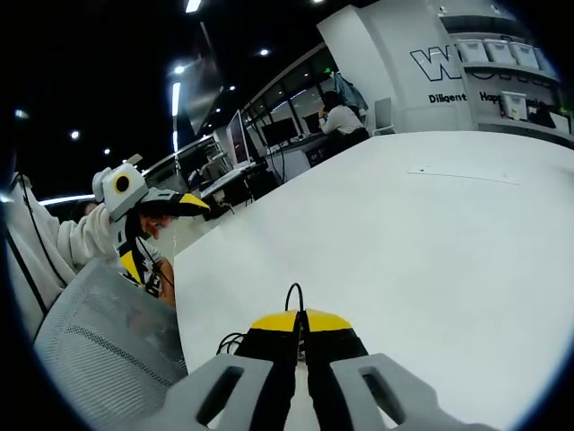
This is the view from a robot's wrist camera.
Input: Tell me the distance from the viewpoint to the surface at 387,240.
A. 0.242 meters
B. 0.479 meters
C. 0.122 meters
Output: A.
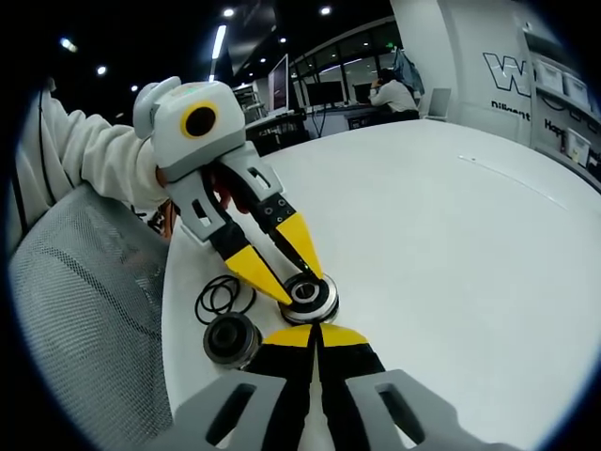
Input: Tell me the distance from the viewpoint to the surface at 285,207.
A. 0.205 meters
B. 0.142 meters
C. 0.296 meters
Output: B.
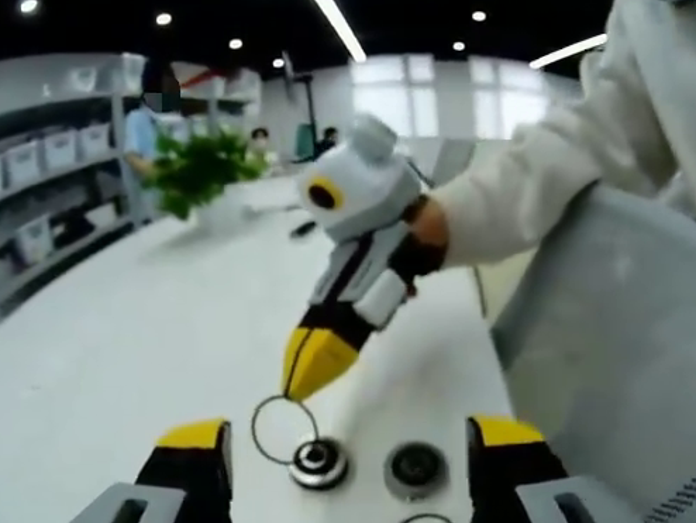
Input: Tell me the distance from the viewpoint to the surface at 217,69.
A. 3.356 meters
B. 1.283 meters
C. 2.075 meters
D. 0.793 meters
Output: A.
